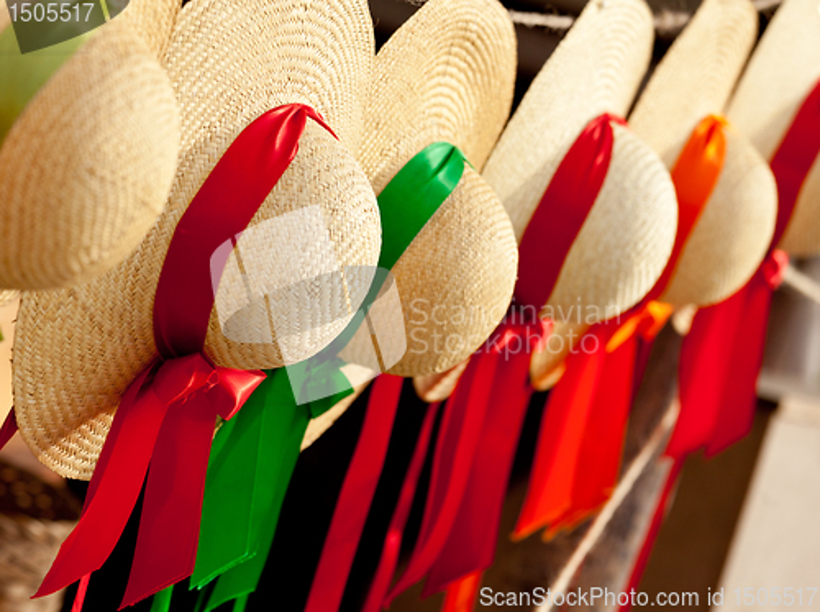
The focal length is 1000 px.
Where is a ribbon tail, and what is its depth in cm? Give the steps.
Position in the image: (451, 468)
Edge pixels: (389, 602), (487, 353)
Apparent span = √((487 - 389)² + (602 - 353)²) = 268 px
True span ≈ 24.7 cm
Depth = focal length × true span / apparent span = 1000 × 24.7 / 268 = 92.2 cm
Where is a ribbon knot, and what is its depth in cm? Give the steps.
Position in the image: (205, 384)
Edge pixels: (154, 378), (253, 389)
Apparent span = √((253 - 154)² + (389 - 378)²) = 100 px
True span ≈ 6.5 cm
Depth = focal length × true span / apparent span = 1000 × 6.5 / 100 = 65.0 cm
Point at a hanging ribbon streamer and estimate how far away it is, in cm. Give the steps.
Position in the image: (179, 381)
Edge pixels: (125, 602), (273, 110)
Apparent span = √((273 - 125)² + (602 - 110)²) = 514 px
True span ≈ 33.7 cm
Depth = focal length × true span / apparent span = 1000 × 33.7 / 514 = 65.6 cm
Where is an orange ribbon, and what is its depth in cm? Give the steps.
Position in the image: (612, 373)
Edge pixels: (523, 537), (724, 120)
Apparent span = √((724 - 523)² + (537 - 120)²) = 463 px
True span ≈ 48.9 cm
Depth = focal length × true span / apparent span = 1000 × 48.9 / 463 = 105.6 cm
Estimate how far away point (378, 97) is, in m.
0.726
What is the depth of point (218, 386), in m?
0.671
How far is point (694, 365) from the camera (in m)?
1.146
